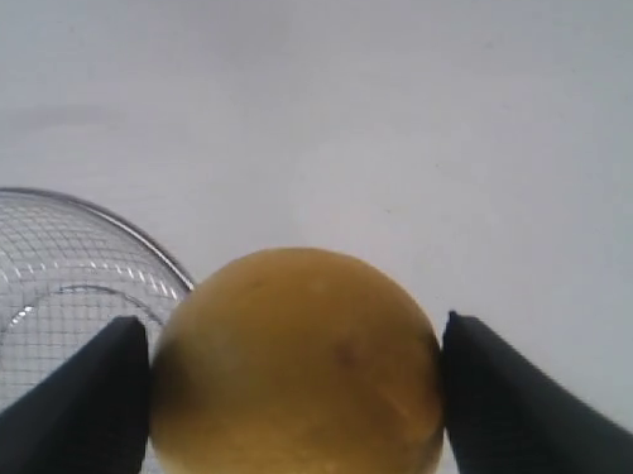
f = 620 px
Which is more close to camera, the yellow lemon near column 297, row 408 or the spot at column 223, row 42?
The yellow lemon near column 297, row 408
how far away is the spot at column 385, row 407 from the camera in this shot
About 4 inches
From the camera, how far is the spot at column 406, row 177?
About 11 inches
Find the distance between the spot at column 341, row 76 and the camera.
About 11 inches
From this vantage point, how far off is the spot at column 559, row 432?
About 3 inches
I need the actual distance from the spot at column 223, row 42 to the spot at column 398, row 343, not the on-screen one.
About 8 inches
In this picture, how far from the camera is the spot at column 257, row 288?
About 5 inches
